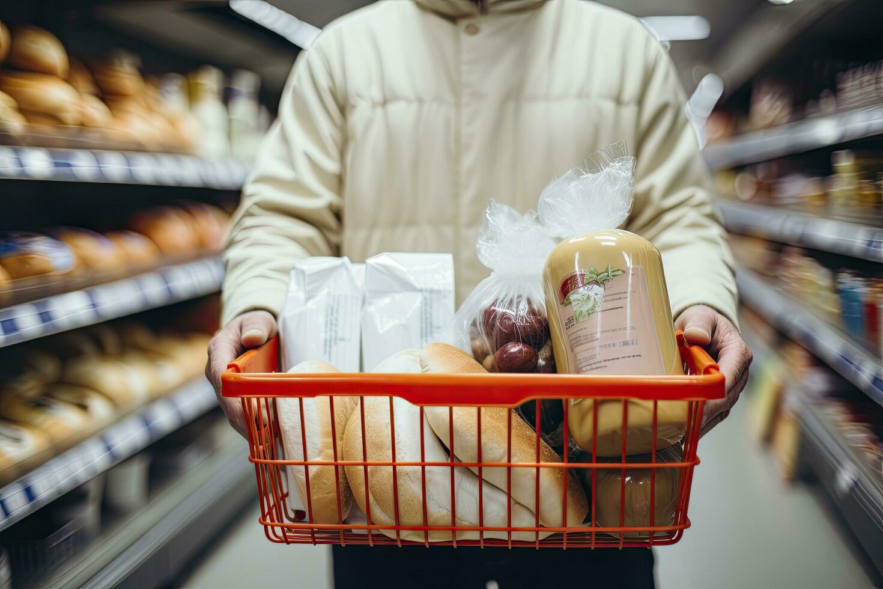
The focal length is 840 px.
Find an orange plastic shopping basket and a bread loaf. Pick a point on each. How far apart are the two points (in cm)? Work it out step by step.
Orange plastic shopping basket: at (477, 396), depth ≈ 71.7 cm
Bread loaf: at (414, 473), depth ≈ 76.3 cm
Gap across the image ≈ 9.4 cm
Depth gap = 76.3 − 71.7 = 4.6 cm
Distance = √(gap across the image² + depth gap²) = √(9.4² + 4.6²) = 10.5 cm
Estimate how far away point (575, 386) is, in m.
0.710
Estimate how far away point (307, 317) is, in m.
1.008
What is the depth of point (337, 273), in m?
1.065
